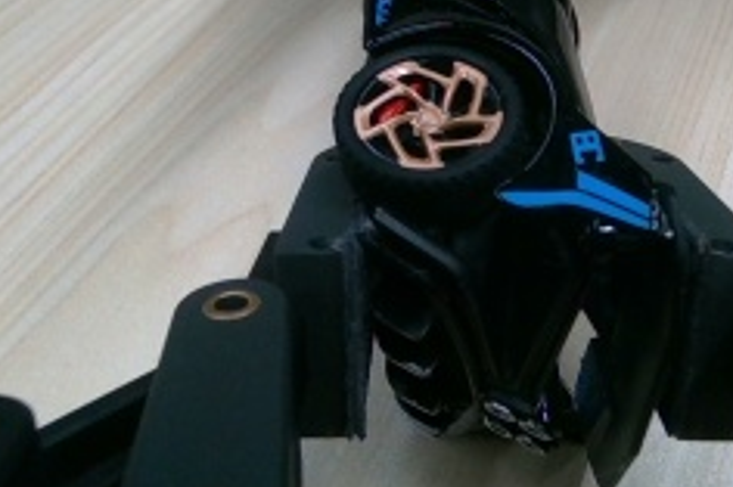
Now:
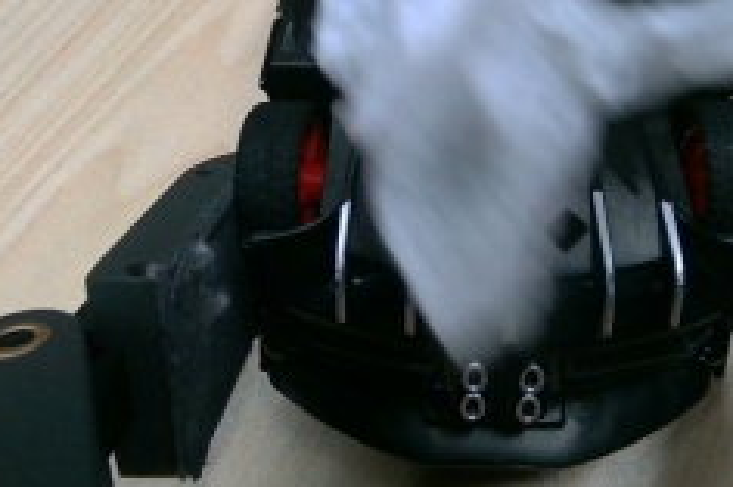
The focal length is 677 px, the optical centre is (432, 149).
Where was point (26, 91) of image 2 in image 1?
[82, 153]
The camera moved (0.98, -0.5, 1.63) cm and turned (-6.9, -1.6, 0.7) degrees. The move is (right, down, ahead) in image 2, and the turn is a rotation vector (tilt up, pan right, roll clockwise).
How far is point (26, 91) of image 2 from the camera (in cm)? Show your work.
In image 1: (82, 153)
Lens distortion: small
Without the rotation = (82, 153) rotated by (6.9, 1.6, -0.7) degrees = (103, 76)
Shift in x = 103 - 26 = 77 px
Pixels from centre = 103 - 432 = -329 px
Depth = (focal length * move right - pixels from centre * move ahead) / shift = (677 * 0.98 - (-329) * 1.63) / 77 = (663.46 - (-536.27)) / 77 = 1199.73 / 77 = 15.6 cm
